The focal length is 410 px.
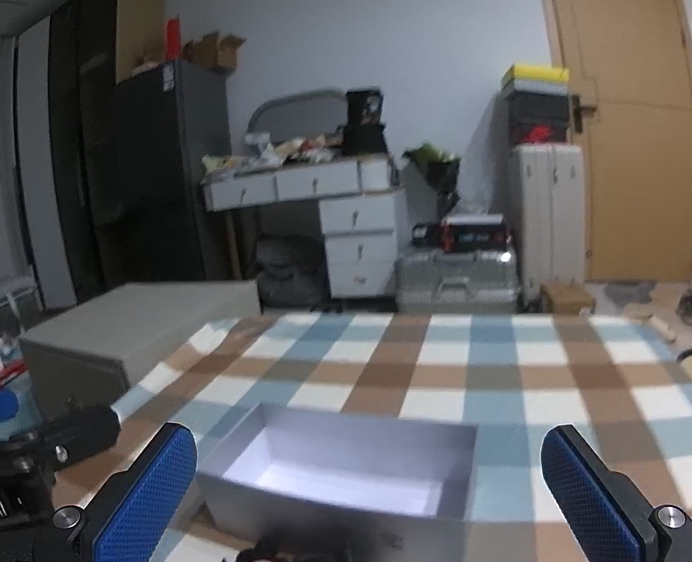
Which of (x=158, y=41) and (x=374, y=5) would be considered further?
(x=158, y=41)

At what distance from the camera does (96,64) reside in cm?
201.8

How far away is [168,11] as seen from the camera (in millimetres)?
2242

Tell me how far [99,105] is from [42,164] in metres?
0.745

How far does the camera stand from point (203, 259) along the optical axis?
2.091 meters

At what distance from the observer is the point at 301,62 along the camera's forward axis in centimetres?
213.2

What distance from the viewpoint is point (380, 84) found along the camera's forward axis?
205.4cm

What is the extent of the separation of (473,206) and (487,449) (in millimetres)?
1570

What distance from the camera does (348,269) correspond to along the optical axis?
1.920m

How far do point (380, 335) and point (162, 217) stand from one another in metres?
1.873

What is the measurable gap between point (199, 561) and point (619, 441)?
1.201 feet

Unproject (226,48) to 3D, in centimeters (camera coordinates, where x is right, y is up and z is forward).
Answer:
(-73.0, 139.9, 213.1)

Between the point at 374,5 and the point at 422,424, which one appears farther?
the point at 374,5

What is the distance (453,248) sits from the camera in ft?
5.012

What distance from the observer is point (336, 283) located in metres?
1.959

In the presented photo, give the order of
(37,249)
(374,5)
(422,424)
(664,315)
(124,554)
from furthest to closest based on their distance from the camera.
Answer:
(37,249) → (374,5) → (664,315) → (422,424) → (124,554)

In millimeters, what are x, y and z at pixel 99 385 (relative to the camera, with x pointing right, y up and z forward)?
(-383, -153, 542)

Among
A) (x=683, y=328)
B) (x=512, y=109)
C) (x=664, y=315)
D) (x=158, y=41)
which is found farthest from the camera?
(x=158, y=41)

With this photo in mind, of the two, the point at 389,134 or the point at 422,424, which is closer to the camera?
the point at 422,424

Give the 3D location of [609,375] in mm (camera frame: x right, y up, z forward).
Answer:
(305, -106, 402)

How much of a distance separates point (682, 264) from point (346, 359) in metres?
2.321

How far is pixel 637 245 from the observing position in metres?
1.885

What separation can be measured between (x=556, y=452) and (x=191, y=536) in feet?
0.933
